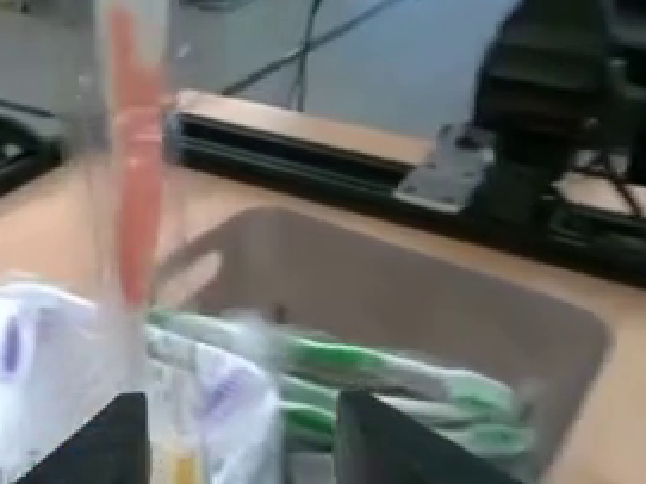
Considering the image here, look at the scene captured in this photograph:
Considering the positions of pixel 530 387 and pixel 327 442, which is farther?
pixel 530 387

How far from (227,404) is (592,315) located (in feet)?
0.607

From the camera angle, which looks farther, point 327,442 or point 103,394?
point 327,442

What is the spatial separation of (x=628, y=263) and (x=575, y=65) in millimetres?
139

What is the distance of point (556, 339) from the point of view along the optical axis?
1.274 ft

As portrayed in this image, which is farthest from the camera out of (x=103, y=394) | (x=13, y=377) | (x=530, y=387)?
(x=530, y=387)

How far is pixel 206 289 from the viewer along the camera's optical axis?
1.371ft

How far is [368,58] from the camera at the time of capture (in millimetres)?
3808

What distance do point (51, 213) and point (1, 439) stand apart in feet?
1.067

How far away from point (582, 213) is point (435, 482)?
1.823 feet

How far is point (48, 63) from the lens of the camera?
11.866 feet

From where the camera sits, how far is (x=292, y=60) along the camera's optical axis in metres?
3.885

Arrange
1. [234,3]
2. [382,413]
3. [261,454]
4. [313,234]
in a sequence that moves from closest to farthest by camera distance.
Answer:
[382,413] → [261,454] → [313,234] → [234,3]

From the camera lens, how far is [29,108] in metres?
3.091

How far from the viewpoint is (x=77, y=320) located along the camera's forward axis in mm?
333

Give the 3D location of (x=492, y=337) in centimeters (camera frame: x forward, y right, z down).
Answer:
(40.8, 8.2, 4.8)

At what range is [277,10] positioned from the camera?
471.7 centimetres

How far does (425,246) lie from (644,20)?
0.561m

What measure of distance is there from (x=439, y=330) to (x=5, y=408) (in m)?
0.229

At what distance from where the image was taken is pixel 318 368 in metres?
0.383

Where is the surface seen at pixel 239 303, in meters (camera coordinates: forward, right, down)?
(0.448, -0.049, 0.036)

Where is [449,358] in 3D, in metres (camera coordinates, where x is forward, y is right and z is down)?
(0.422, 0.064, 0.062)

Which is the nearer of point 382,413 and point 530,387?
point 382,413
